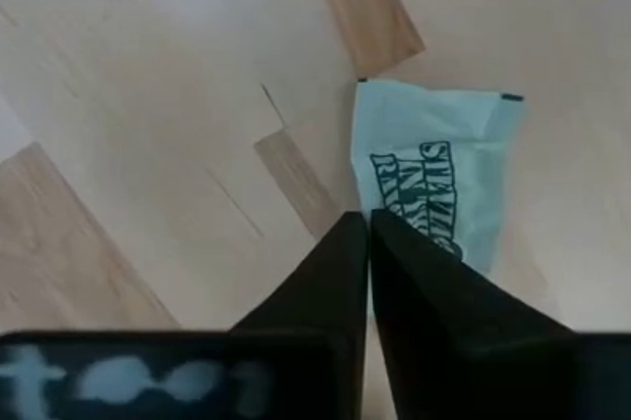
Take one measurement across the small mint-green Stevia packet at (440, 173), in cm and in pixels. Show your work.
Real span ≈ 3.3 cm
Edges: (350, 158), (505, 185)
Span in the image = sqrt((505 - 350)^2 + (185 - 158)^2) = 157 px
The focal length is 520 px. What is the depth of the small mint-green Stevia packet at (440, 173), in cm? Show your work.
Distance from the camera = focal length * real span / span in the image = 520 * 3.3 / 157 = 10.9 cm
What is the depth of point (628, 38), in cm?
9.9
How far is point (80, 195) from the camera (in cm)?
11.7
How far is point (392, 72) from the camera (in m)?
0.104
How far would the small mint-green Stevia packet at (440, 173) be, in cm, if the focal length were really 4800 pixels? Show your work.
Distance from the camera = focal length * real span / span in the image = 4800 * 3.3 / 157 = 100.9 cm
